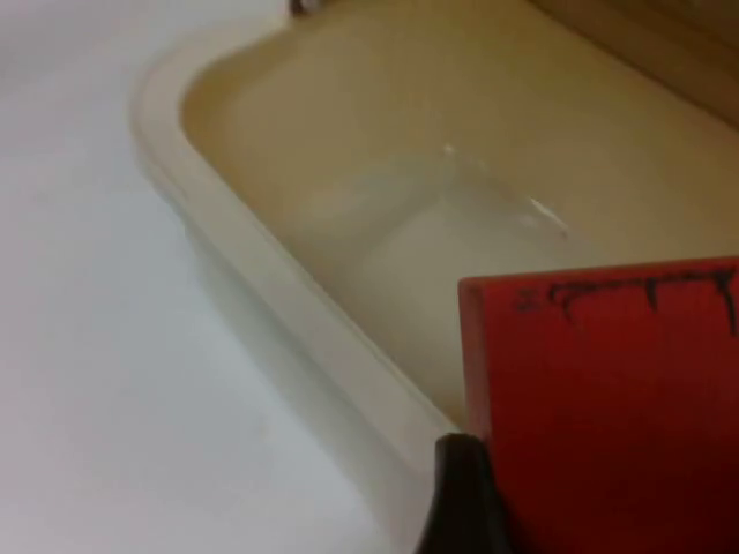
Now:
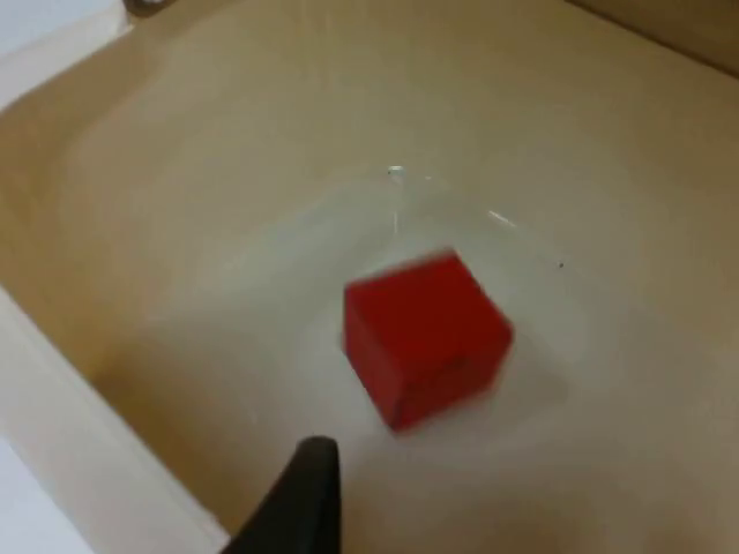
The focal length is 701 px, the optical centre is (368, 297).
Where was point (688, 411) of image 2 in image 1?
hidden
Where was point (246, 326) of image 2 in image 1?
[325, 247]
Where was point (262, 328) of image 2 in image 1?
[337, 250]
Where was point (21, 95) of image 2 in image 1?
[219, 59]
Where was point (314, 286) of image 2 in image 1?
[377, 227]
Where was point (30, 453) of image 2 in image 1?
[232, 256]
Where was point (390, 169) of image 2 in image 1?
[444, 150]
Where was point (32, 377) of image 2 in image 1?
[233, 219]
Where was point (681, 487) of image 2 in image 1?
hidden
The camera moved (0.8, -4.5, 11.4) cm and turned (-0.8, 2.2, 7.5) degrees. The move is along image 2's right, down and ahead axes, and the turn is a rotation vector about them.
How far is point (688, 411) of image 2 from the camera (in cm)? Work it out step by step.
In image 1: hidden, so can't triangulate
Estimated depth ≈ 29.5 cm
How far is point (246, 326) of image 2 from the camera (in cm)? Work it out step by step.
In image 1: (325, 247)
Lens distortion: small
Corrected for the turn = (325, 247) rotated by (0.8, -2.2, -7.5) degrees = (291, 245)
Parallax in y = 245 - 326 = -81 px
Pixels from centre = 245 - 297 = -52 px
Depth = (focal length * move down - pixels from centre * move ahead) / parallax = (701 * (-4.5) - (-52) * 11.4) / (-81) = (-3154.5 - (-592.8)) / (-81) = -2561.7 / (-81) = 31.6 cm
